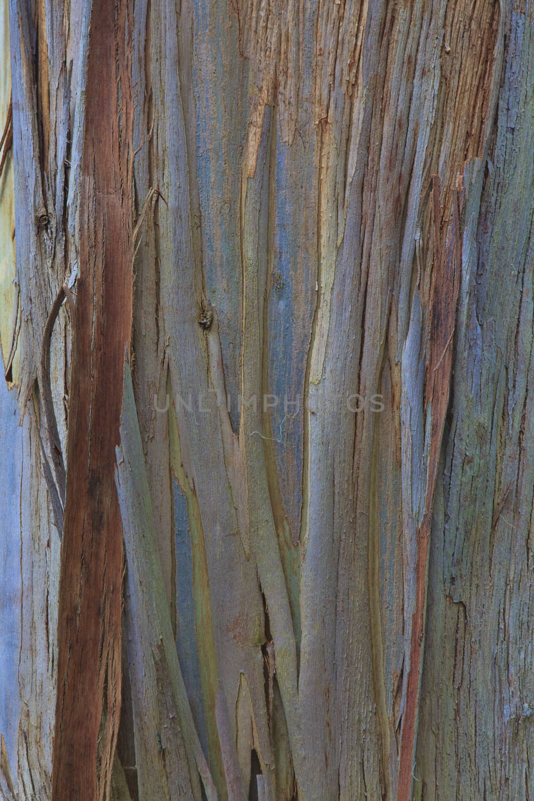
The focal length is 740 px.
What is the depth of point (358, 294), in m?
0.64
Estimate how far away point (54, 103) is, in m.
0.69
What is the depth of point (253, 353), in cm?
64.9
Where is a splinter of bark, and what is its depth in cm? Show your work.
Position in the image: (49, 396)
Opposite edges: (60, 288), (63, 508)
Size in the image = sqrt((63 - 60)^2 + (508 - 288)^2) = 220 px
Physical size ≈ 20.0 cm
Depth = focal length * physical size / size in the image = 740 * 20.0 / 220 = 67.3 cm
